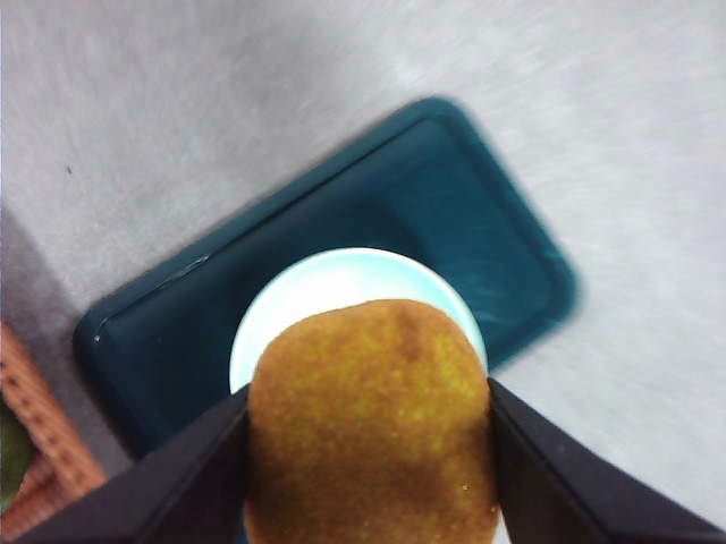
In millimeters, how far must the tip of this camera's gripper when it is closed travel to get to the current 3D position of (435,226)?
211

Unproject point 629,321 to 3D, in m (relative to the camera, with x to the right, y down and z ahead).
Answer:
(0.161, 0.031, 0.325)

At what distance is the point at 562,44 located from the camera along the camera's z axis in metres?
0.341

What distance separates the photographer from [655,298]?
1.073 feet

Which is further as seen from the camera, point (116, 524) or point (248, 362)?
point (248, 362)

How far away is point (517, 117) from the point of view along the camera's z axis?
1.097ft

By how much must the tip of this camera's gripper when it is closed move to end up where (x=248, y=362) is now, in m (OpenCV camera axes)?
(-0.065, 0.017, 0.145)

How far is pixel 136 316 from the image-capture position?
303mm

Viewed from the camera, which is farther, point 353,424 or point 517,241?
point 517,241

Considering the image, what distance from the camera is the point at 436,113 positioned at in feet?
1.076

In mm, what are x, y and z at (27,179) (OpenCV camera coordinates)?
(-207, -56, 311)

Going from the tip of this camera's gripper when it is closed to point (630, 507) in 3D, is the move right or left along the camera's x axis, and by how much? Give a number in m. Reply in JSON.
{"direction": "right", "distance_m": 0.035}

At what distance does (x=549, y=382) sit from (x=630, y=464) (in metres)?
0.069

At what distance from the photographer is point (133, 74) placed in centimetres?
32.3

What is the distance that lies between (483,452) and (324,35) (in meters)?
0.302

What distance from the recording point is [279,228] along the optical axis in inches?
12.46

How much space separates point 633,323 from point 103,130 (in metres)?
0.350

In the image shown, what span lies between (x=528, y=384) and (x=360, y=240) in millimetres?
136

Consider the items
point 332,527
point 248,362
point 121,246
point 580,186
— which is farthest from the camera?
point 580,186

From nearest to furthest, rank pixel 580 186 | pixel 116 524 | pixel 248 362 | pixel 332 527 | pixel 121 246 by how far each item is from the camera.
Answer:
pixel 116 524 < pixel 332 527 < pixel 248 362 < pixel 121 246 < pixel 580 186

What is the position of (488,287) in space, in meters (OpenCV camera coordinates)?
(0.072, 0.009, 0.319)

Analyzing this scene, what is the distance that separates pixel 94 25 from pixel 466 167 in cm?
25.1

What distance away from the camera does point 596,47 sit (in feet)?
1.121

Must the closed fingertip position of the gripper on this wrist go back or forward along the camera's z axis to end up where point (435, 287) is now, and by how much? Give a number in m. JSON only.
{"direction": "forward", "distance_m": 0.145}

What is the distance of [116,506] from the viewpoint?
7.5 cm

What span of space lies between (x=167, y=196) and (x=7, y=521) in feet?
0.665

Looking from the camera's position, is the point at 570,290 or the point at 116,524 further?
the point at 570,290
